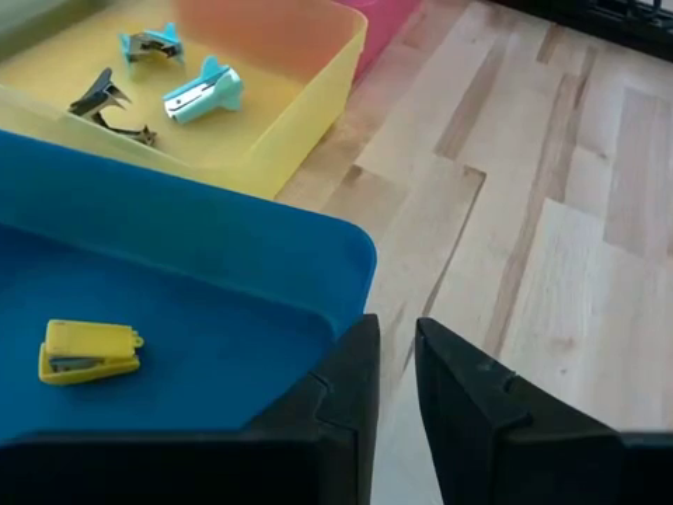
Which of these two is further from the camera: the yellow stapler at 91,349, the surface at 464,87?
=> The surface at 464,87.
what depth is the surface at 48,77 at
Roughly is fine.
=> 13 inches.
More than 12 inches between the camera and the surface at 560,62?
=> Yes.
